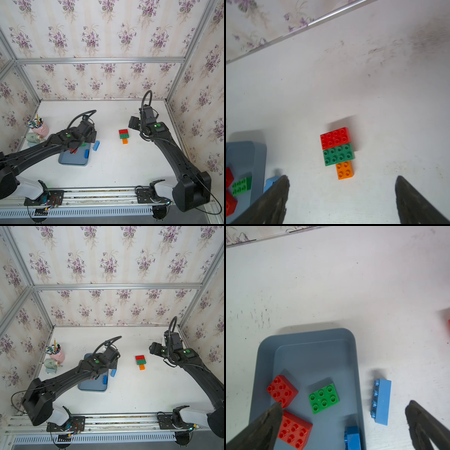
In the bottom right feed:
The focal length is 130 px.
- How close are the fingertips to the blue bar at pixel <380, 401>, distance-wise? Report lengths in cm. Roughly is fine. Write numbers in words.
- thirteen centimetres
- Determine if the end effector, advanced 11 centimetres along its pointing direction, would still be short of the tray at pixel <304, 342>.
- yes
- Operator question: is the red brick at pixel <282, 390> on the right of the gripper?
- no
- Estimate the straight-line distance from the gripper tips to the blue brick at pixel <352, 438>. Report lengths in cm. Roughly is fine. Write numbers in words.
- fourteen centimetres
